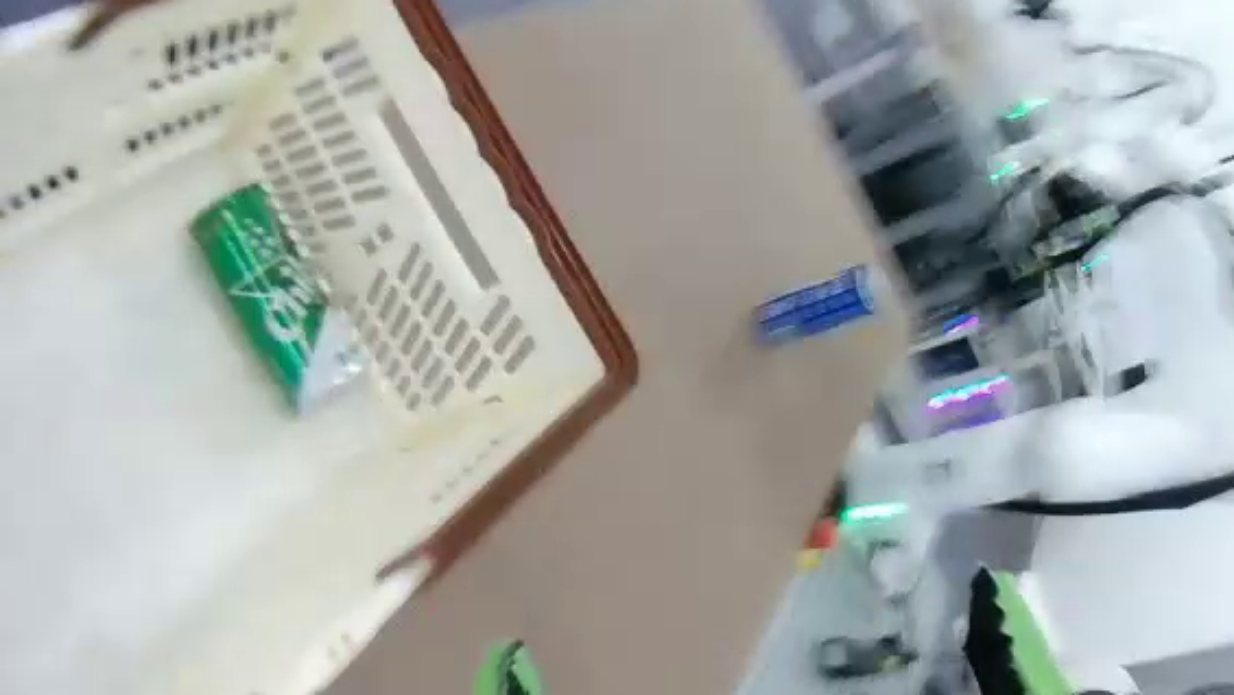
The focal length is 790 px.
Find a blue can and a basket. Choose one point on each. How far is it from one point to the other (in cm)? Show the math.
Blue can: pixel (813, 309), depth: about 79.4 cm
Basket: pixel (210, 547), depth: about 36.2 cm
Difference across the image: about 41.3 cm
Depth difference = 79.4 - 36.2 = 43.2 cm
Distance = sqrt(difference across the image^2 + depth difference^2) = sqrt(41.3^2 + 43.2^2) = 59.8 cm
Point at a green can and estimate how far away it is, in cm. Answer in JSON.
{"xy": [298, 331], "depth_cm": 38.8}
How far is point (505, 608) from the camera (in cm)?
50.9
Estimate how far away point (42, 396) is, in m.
0.304
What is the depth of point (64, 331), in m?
0.319
